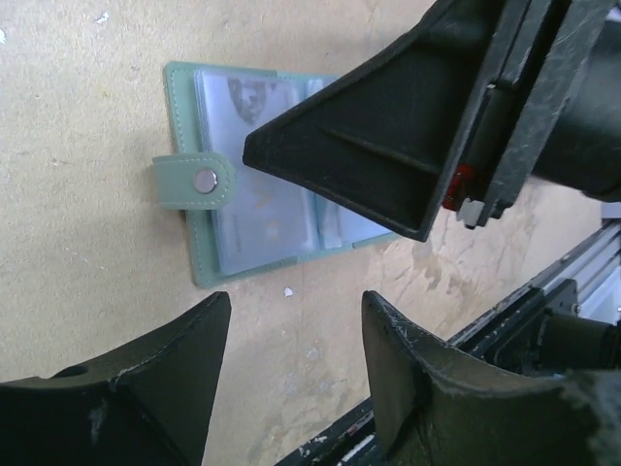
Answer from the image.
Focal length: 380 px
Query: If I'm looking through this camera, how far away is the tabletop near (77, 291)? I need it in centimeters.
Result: about 15.2 centimeters
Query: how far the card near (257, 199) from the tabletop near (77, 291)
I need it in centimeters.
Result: about 8.9 centimeters
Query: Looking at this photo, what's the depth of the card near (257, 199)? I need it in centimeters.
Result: about 19.3 centimeters
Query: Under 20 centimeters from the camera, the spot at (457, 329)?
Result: no
